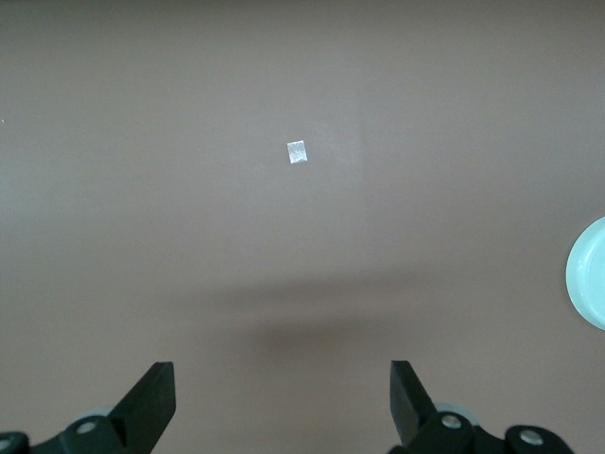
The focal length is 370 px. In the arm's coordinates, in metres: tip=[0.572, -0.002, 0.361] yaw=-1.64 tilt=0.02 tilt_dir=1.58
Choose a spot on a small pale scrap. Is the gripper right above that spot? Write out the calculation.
Small pale scrap: pixel (298, 152)
Spot straight below the gripper: (303, 251)
Gap right in the image: about -0.005 m
Gap up in the image: about 0.141 m
Image right, in the arm's axes = (cos(yaw), sin(yaw)) = (cos(-1.64), sin(-1.64)) = (-0.069, -0.998)
Image up, in the arm's axes = (-sin(yaw), cos(yaw)) = (0.998, -0.069)
Move = gap right * image right + gap up * image up = -0.005 * (-0.069, -0.998) + 0.141 * (0.998, -0.069) = (0.141, -0.005) m
Target = tip + move = (0.572, -0.002) + (0.141, -0.005) = (0.713, -0.007) m
Distance to move = sqrt(0.141^2 + (-0.005)^2) = 0.141 m
Lined up (within 0.02 m)? 0.141 >= 0.02, so no
